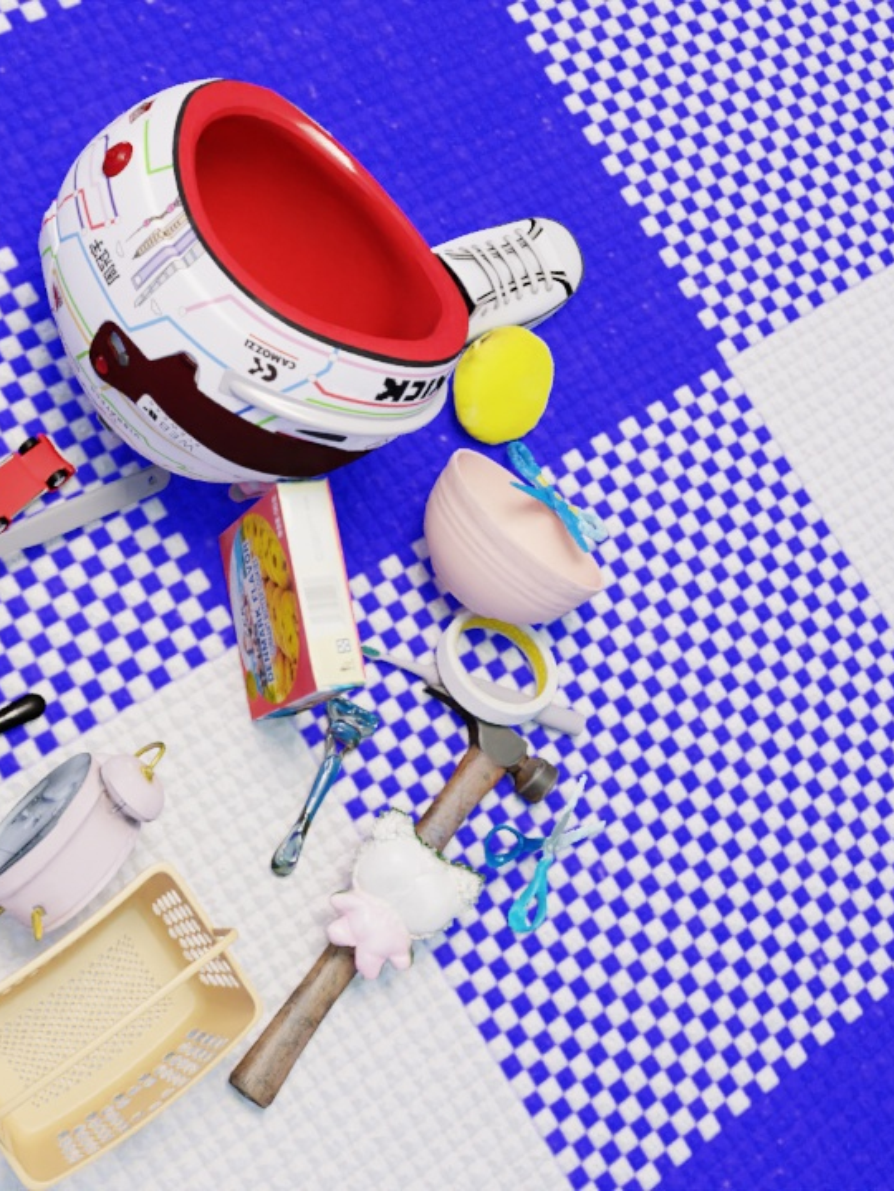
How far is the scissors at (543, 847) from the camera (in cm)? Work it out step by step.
Edges: (583, 773), (516, 935)
Physical size across the view ≈ 13.0 cm
Size in pixels = sqrt((583 - 516)^2 + (935 - 773)^2) = 175 px
Focal length ≈ 1520 px
Distance = focal length * physical size / size in pixels = 1520 * 13.0 / 175 = 112.9 cm
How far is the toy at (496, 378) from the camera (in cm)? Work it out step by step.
Edges: (502, 327), (502, 443)
Physical size across the view ≈ 9.2 cm
Size in pixels = 443 - 327 = 116 px
Distance = focal length * physical size / size in pixels = 1520 * 9.2 / 116 = 120.6 cm
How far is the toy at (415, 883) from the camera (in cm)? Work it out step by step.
Edges: (463, 865), (365, 978)
Physical size across the view ≈ 10.5 cm
Size in pixels = sqrt((463 - 365)^2 + (978 - 865)^2) = 150 px
Distance = focal length * physical size / size in pixels = 1520 * 10.5 / 150 = 106.4 cm
